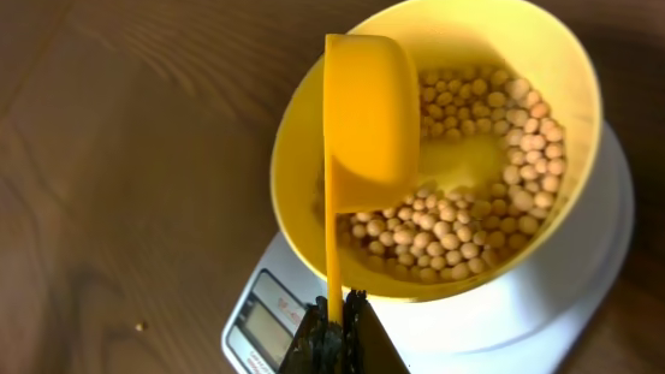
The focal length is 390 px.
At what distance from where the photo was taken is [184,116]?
0.373 metres

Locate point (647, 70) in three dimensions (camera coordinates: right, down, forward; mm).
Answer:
(146, -54, 182)

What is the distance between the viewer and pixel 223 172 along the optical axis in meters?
0.316

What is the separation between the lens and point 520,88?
0.151 metres

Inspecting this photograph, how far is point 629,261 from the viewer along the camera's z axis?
16.1 centimetres

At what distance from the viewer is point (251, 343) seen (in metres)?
0.225

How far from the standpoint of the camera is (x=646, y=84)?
18.0cm

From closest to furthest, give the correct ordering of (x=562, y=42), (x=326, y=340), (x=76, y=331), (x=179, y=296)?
(x=326, y=340) < (x=562, y=42) < (x=179, y=296) < (x=76, y=331)

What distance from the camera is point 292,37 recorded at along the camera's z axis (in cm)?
32.7

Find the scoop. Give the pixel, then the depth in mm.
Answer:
(368, 116), 119 mm

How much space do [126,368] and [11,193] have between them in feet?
1.317

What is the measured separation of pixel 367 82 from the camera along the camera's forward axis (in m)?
0.121

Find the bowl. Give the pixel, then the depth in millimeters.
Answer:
(554,66), 132 millimeters

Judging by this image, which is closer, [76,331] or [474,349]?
[474,349]

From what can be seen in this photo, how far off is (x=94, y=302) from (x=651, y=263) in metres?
0.405

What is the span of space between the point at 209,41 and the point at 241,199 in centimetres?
19.2

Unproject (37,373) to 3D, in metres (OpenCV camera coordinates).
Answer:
(-0.282, 0.178, 0.362)

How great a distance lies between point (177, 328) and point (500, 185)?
0.813ft

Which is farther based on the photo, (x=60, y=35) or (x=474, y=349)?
(x=60, y=35)
